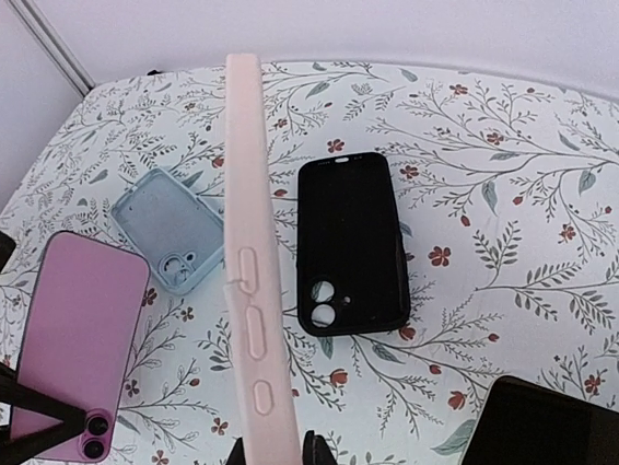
**Question:** Is it false that the light blue phone case at (166, 221) sits right of the photo's centre?
a. no
b. yes
**Answer:** b

**Question:** If one sentence says the purple phone is not left of centre and another says the purple phone is not right of centre, which sentence is wrong, the second or the first?
a. the first
b. the second
**Answer:** a

**Question:** If this photo were printed as a transparency, would the light blue phone case at (166, 221) appear on the right or left when viewed face-up?
a. left
b. right
**Answer:** a

**Question:** Suppose the picture is rotated 270 degrees counterclockwise. Is the purple phone then in the top or bottom half?
a. top
b. bottom
**Answer:** a

